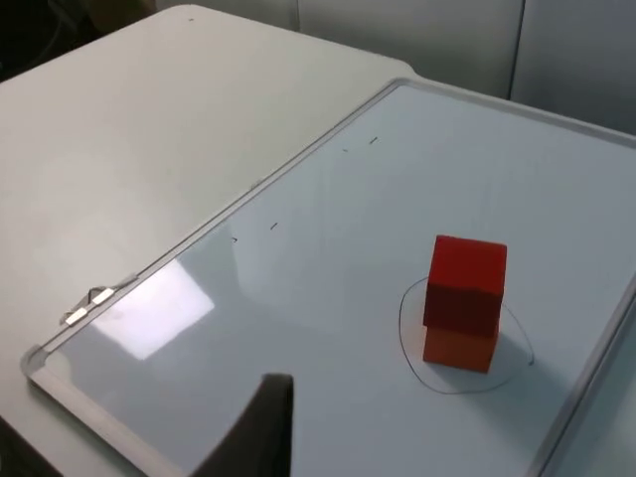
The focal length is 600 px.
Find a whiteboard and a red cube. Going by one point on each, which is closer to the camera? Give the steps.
Whiteboard: pixel (292, 285), depth ~ 54.9 cm
Red cube: pixel (464, 287), depth ~ 40.2 cm
Comparison: 40.2 < 54.9
Closer to the camera: red cube
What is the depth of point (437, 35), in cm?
87.1
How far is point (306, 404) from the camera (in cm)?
45.7
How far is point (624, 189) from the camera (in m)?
0.619
